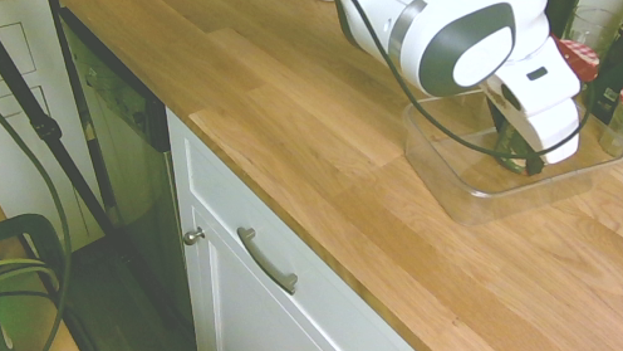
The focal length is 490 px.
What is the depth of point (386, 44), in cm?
48.1
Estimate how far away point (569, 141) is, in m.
0.53
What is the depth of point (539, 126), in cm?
51.1
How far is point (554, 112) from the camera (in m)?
0.51
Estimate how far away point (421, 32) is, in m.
0.44
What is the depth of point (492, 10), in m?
0.44
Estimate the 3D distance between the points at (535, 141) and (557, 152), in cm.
2.9
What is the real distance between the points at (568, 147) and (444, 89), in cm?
17.9
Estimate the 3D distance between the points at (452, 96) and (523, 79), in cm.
9.5
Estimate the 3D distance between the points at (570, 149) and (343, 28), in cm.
28.0
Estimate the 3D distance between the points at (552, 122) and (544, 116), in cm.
1.0
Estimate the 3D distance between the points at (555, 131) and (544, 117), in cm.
2.0
